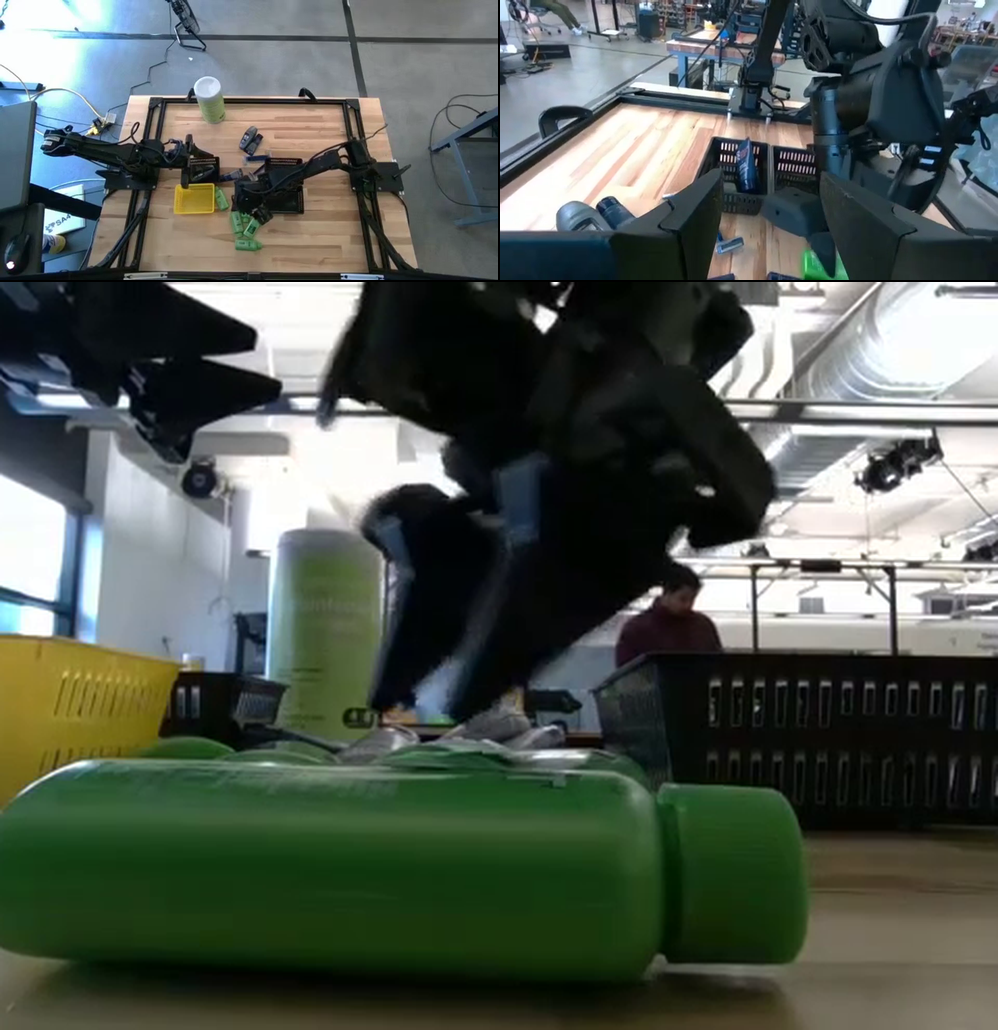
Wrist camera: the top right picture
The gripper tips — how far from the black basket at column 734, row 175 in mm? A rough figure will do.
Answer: 364 mm.
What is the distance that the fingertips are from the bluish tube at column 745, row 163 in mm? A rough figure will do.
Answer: 326 mm.
